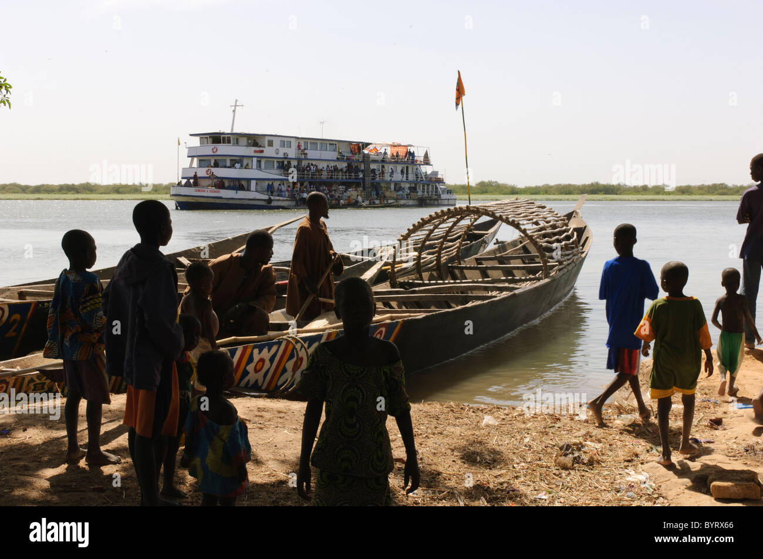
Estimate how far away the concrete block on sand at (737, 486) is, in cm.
338.5
